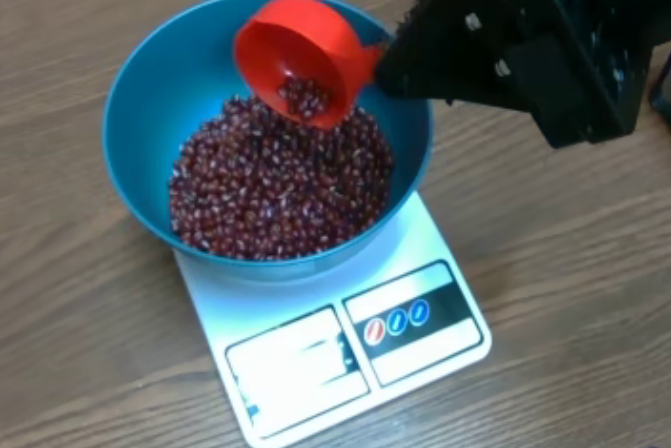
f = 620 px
The real width of the orange scoop located at column 302, row 54 is roughly 59 millimeters.
A straight line from the orange scoop located at column 302, row 54 to the blue bowl located at column 143, row 107 would be 106 millimeters long.
Of the blue bowl located at column 143, row 107 and the orange scoop located at column 302, row 54, the one with the larger depth is the blue bowl.
The camera's distance to the white scale located at column 349, row 340 comes out to 356 millimeters.
